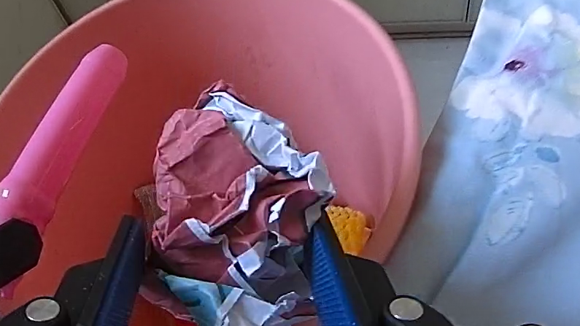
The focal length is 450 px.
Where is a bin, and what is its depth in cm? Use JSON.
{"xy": [295, 36], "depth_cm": 25.6}
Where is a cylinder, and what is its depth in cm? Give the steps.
Pixel: (69, 138)
Endpoints: (31, 135), (78, 162)
Span in the image = sqrt((78 - 31)^2 + (162 - 135)^2) = 54 px
Real span ≈ 2.1 cm
Distance from the camera = focal length * real span / span in the image = 450 * 2.1 / 54 = 17.5 cm
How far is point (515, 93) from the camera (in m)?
0.17
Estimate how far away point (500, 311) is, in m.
0.12
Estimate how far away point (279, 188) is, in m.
0.11
